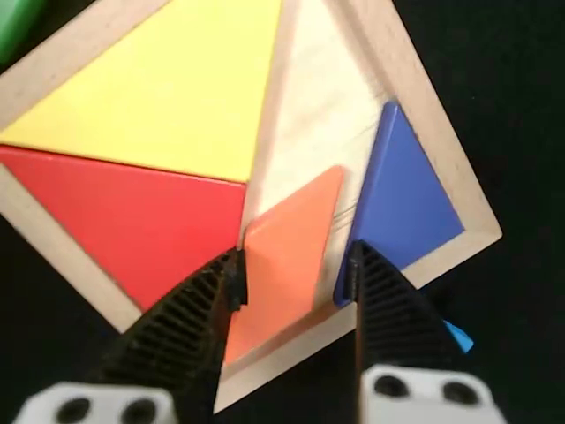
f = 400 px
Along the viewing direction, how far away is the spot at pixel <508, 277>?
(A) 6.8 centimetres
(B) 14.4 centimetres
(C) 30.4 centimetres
B
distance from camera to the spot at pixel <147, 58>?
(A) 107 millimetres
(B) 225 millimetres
A
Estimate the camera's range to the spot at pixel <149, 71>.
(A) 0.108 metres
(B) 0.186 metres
A
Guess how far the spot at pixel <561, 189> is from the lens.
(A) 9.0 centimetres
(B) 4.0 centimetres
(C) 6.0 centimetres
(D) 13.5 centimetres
D
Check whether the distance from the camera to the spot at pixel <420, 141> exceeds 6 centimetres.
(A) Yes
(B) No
A
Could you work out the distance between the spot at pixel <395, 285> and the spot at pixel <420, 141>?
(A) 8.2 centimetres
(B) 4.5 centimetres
B
